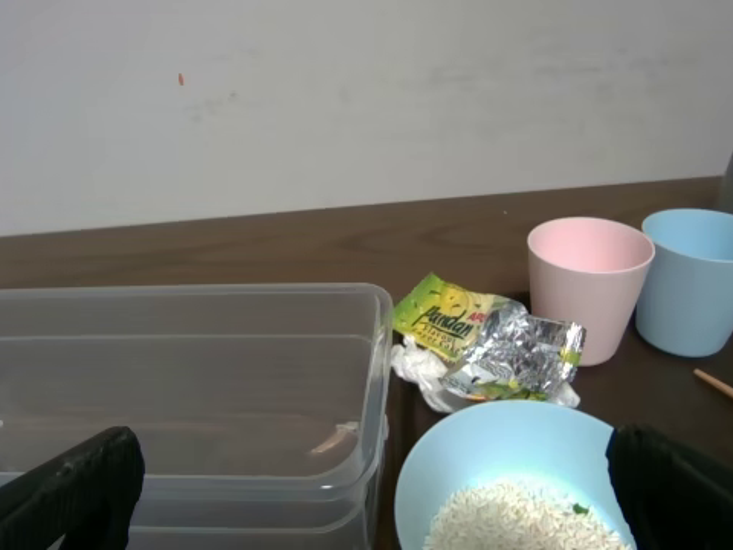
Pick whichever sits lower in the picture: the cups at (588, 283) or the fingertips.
the fingertips
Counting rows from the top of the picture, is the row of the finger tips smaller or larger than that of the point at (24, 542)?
smaller
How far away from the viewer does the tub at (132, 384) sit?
32.1 centimetres
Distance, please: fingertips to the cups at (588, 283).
23.2 centimetres
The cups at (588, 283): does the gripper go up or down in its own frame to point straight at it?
down
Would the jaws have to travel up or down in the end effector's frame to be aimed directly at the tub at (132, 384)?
down
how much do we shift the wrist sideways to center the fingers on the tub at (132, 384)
16.0 centimetres left
